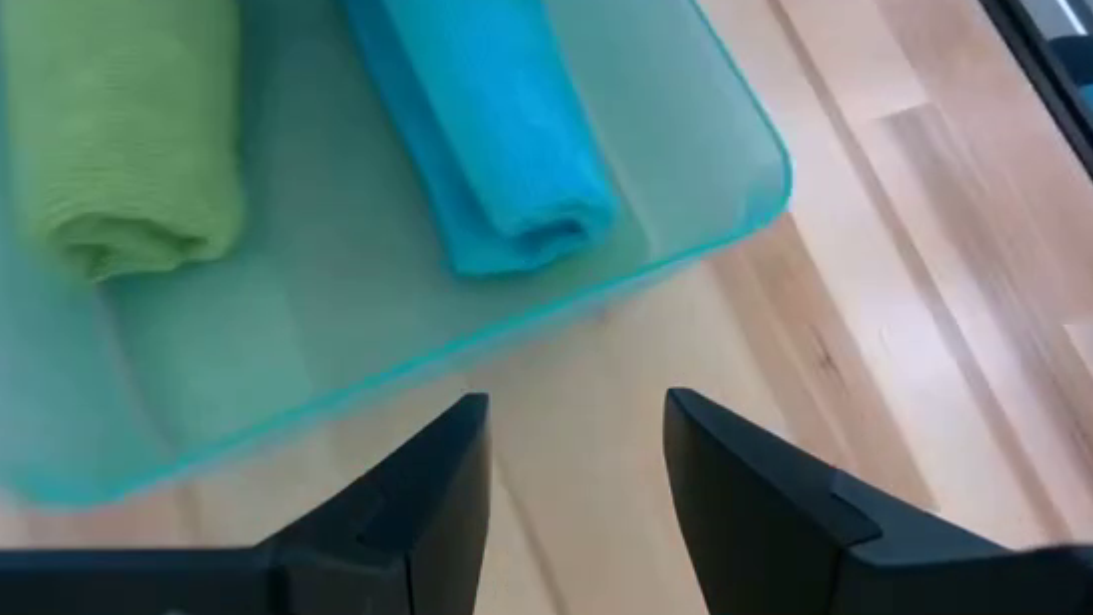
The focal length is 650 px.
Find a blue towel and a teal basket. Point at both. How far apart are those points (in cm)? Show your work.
Blue towel: at (443, 9), depth: about 18.3 cm
Teal basket: at (133, 379), depth: about 18.5 cm
Offset across the image: about 13.8 cm
Depth offset = 18.5 - 18.3 = 0.2 cm
Total distance = sqrt(offset across the image^2 + depth offset^2) = sqrt(13.8^2 + 0.2^2) = 13.8 cm
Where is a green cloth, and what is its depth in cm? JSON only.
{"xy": [119, 7], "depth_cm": 16.2}
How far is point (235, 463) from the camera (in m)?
0.184
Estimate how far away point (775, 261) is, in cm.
23.1
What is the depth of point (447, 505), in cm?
7.0
